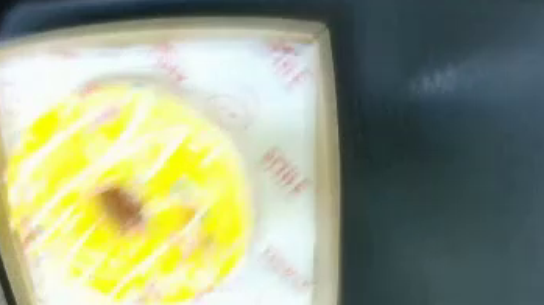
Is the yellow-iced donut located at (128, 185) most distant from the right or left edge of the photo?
right
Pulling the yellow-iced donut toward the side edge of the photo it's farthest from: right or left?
right
